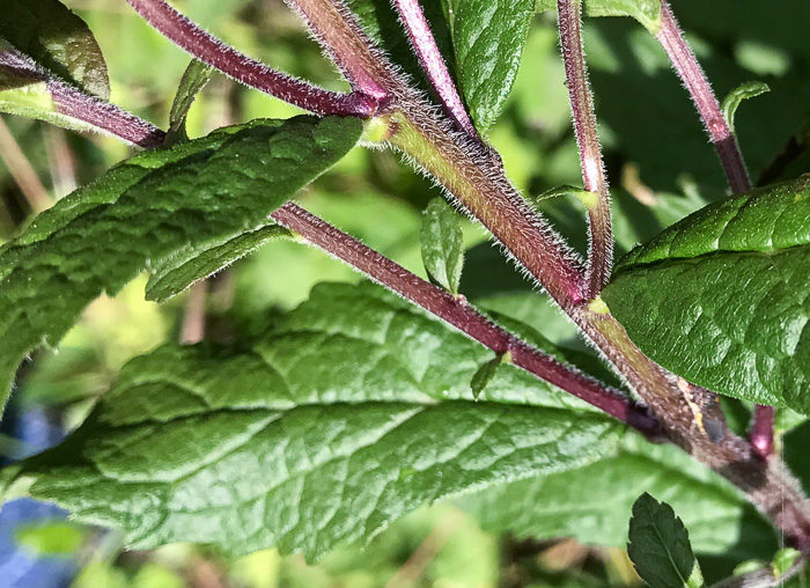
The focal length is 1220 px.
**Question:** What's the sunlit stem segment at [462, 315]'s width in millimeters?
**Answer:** 3

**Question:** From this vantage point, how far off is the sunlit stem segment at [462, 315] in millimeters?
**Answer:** 141

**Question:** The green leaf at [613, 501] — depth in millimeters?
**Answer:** 181

